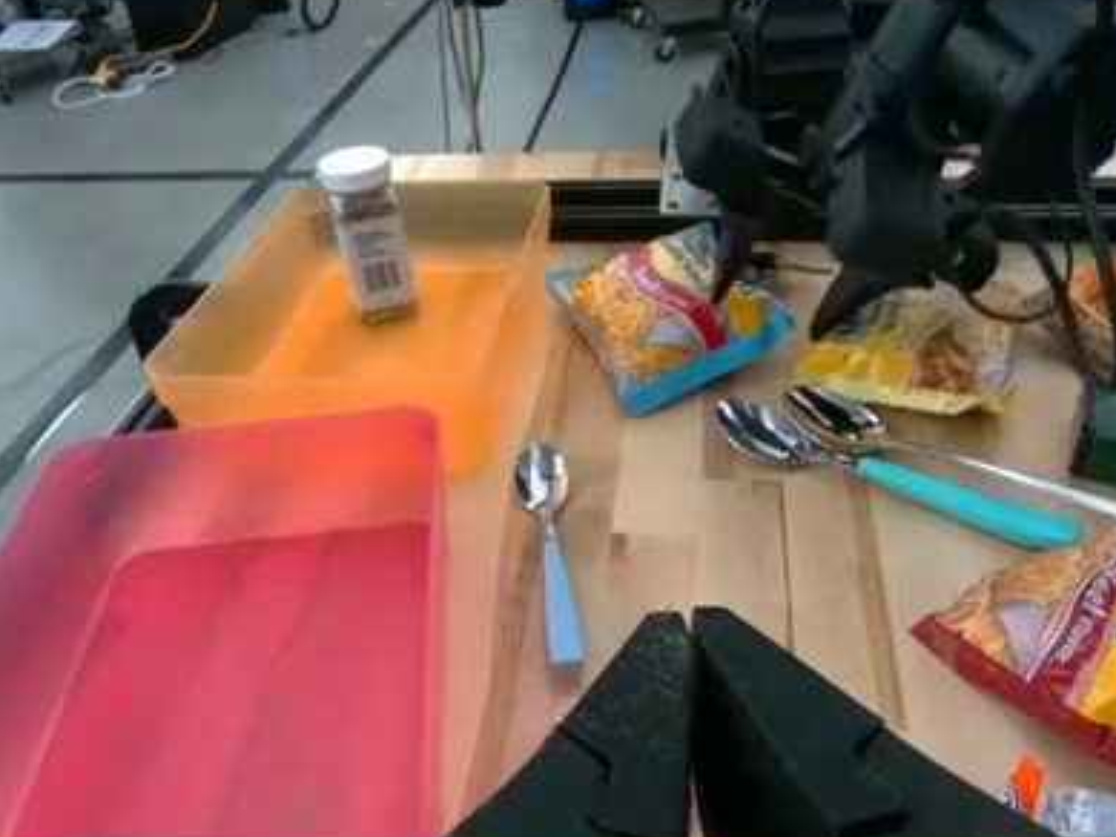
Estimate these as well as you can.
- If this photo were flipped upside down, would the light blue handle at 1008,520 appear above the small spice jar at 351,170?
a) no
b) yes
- b
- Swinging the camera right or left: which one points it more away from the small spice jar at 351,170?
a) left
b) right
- b
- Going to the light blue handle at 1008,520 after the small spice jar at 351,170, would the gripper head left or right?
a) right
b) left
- a
